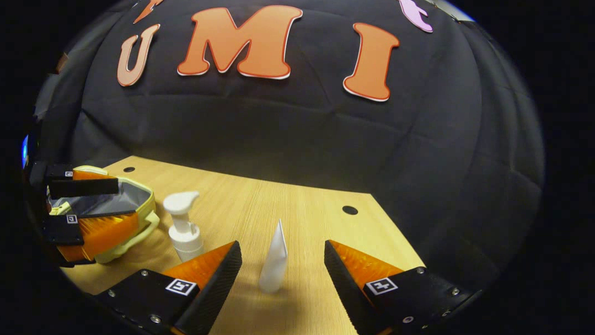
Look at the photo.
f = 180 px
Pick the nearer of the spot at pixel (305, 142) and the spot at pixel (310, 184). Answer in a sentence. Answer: The spot at pixel (305, 142) is in front.
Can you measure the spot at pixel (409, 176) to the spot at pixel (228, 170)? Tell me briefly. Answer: roughly 65.8 centimeters
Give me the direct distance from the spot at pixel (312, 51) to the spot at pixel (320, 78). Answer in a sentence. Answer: The distance is about 9.1 centimeters.
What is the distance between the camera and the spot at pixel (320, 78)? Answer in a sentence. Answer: The spot at pixel (320, 78) sits about 41.2 centimeters away.
